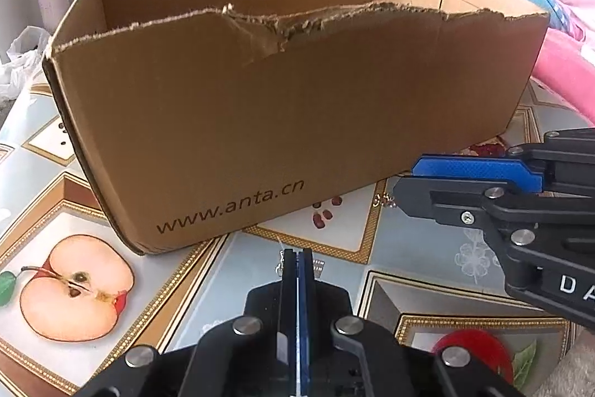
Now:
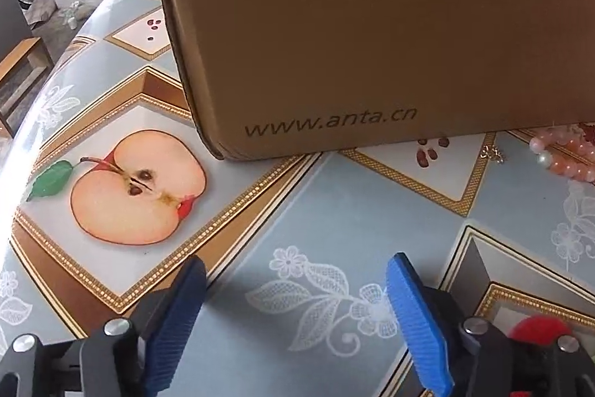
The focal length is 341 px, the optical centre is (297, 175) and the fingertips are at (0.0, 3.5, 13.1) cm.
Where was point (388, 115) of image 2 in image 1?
[279, 191]
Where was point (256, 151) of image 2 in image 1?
[171, 243]
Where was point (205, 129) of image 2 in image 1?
[123, 232]
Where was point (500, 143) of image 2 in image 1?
[391, 189]
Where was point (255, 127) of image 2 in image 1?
[165, 225]
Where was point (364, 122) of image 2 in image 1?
[258, 202]
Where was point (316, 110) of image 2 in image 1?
[214, 200]
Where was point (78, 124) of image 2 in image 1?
[13, 235]
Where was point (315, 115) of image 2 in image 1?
[214, 205]
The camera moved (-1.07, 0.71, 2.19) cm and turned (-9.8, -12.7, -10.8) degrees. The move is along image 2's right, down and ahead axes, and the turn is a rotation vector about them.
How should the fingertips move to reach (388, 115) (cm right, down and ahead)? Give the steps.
Same point in image 1: (279, 191)
Lens distortion: too large to triangulate
Depth ≈ 14.5 cm
Right of the camera ≈ 4.0 cm
Down from the camera ≈ -2.7 cm
Offset = (right, down, depth) − fingertips = (4.0, -2.7, 14.5) − (0.0, 3.5, 13.1) = (4.0, -6.2, 1.4) cm
Is that point where the fingertips would close? no
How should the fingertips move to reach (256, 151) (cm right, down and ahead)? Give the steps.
Same point in image 1: (171, 243)
Lens distortion: too large to triangulate
Depth ≈ 15.1 cm
Right of the camera = (x − centre x) × depth ÷ focal length = (256 − 297) × 15.1 ÷ 341 = -1.8 cm
Down from the camera = (y − centre y) × depth ÷ focal length = (151 − 175) × 15.1 ÷ 341 = -1.1 cm
Offset = (right, down, depth) − fingertips = (-1.8, -1.1, 15.1) − (0.0, 3.5, 13.1) = (-1.8, -4.6, 2.0) cm
Is that point where the fingertips would close? no
